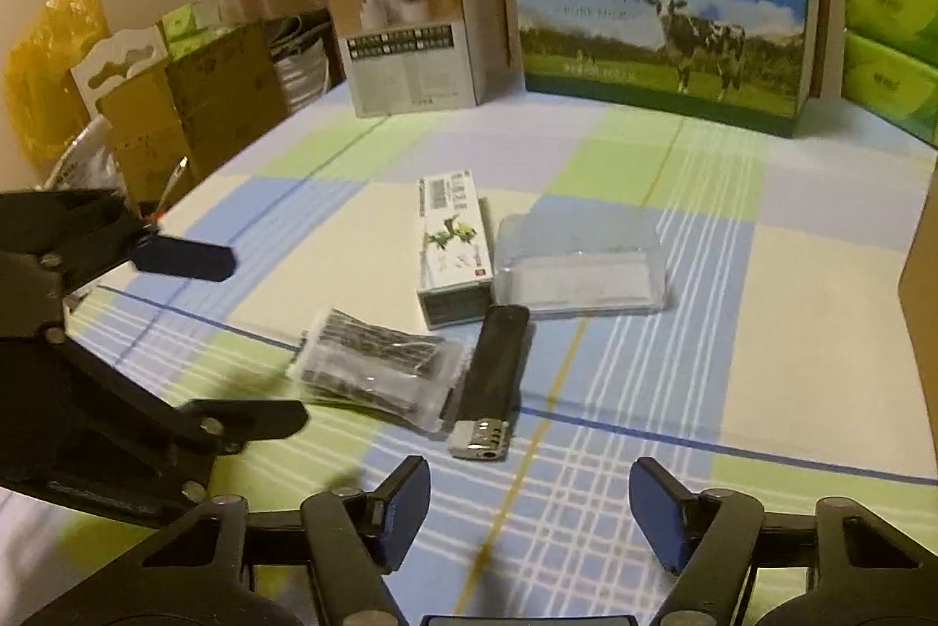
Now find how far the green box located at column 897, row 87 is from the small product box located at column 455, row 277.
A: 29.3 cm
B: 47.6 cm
B: 47.6 cm
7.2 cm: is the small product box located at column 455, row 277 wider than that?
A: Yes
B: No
B: No
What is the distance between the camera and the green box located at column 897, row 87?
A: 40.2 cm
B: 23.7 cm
A: 40.2 cm
